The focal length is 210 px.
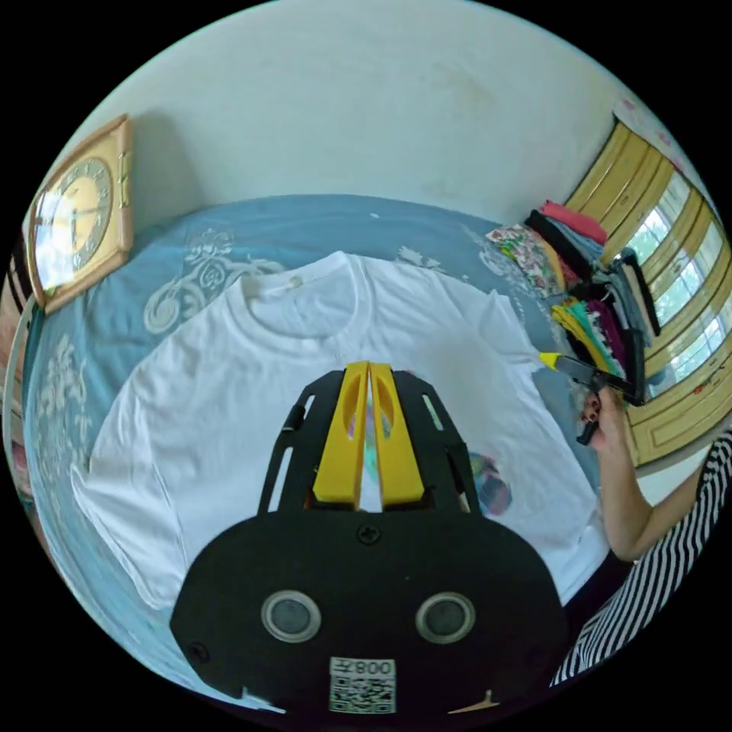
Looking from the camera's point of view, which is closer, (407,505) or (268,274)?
(407,505)

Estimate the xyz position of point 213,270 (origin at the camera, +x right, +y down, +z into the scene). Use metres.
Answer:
(-0.285, -0.188, 0.304)

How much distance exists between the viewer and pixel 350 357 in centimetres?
29.9

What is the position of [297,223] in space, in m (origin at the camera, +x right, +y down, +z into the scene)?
(-0.163, -0.341, 0.401)

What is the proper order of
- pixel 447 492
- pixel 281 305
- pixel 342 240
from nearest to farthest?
pixel 447 492 < pixel 281 305 < pixel 342 240

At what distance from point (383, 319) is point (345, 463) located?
0.301m

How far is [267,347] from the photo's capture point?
0.277 m

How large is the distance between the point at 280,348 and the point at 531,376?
1.628 feet

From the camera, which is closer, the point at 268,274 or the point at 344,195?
the point at 268,274

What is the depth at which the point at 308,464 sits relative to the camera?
2.71 inches

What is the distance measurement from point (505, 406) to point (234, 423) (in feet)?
1.398

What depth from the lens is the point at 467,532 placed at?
0.149 feet

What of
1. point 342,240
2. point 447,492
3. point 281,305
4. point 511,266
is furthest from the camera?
point 511,266

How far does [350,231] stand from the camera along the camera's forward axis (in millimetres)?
439

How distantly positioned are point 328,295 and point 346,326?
6.8 centimetres

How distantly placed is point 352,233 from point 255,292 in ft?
0.908

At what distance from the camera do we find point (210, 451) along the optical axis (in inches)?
8.23

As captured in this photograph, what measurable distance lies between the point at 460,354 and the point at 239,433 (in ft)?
1.187

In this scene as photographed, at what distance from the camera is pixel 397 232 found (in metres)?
0.489

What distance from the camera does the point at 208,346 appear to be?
256 millimetres

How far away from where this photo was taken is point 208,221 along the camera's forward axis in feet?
1.149

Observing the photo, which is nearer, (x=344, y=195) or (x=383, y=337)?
(x=383, y=337)

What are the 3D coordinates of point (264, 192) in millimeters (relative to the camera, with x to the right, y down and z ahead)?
(-288, -498, 421)
